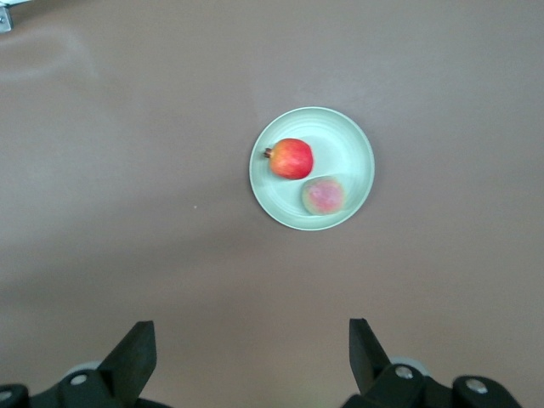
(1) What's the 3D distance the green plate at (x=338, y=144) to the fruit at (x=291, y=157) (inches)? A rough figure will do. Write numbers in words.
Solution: four inches
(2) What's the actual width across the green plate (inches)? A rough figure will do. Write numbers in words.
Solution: nine inches
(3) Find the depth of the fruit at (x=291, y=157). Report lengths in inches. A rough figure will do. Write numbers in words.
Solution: twenty-two inches
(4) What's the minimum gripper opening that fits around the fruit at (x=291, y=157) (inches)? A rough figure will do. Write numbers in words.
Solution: three inches
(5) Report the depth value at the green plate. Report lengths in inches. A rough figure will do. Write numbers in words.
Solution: twenty-four inches
